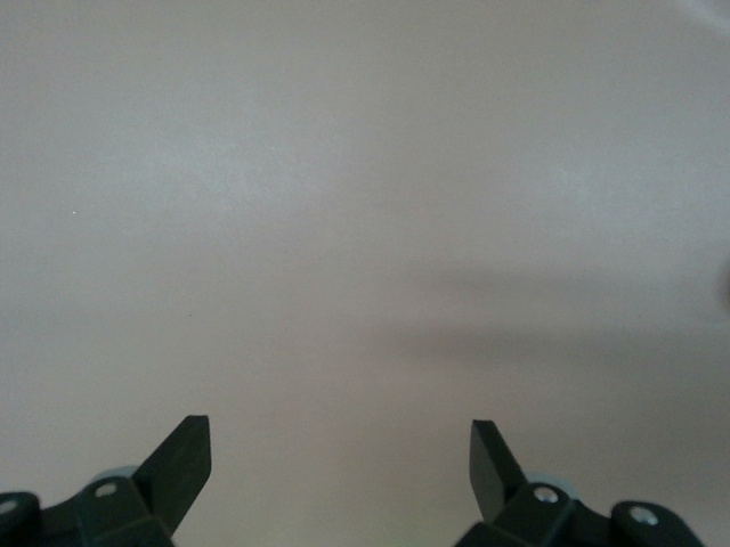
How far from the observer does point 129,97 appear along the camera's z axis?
0.579 m

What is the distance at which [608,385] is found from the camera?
635 millimetres

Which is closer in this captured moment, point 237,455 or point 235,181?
point 235,181

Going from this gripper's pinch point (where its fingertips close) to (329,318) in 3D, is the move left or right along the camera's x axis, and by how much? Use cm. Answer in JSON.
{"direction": "left", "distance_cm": 4.5}

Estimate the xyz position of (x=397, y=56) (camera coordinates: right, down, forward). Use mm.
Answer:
(38, -291, 576)

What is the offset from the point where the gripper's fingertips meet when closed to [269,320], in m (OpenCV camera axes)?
(-0.128, -0.003, 0.453)

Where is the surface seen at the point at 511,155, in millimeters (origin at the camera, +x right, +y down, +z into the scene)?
(193, -166, 594)

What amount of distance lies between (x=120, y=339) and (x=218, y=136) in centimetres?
31.5

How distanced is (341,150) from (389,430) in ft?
1.309

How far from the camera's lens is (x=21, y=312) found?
2.007 feet

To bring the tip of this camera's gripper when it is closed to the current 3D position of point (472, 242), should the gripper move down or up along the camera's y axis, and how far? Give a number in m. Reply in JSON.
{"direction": "up", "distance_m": 0.112}

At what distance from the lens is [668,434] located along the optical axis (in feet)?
2.116

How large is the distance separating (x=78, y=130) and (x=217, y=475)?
518 mm

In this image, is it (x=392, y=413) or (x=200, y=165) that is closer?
(x=200, y=165)

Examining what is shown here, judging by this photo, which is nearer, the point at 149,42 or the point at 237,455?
the point at 149,42

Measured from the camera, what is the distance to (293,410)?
634 millimetres

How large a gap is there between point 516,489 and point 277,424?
0.571 metres

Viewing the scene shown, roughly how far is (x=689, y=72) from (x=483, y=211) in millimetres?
327

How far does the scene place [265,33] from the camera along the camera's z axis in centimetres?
57.1

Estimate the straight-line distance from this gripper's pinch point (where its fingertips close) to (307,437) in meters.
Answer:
0.510

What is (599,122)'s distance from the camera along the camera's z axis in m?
0.590

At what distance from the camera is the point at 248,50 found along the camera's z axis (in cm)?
57.3

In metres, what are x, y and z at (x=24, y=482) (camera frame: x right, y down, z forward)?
(-0.502, 0.298, 0.641)

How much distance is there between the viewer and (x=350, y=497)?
65.2 centimetres

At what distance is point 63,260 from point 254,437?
363mm
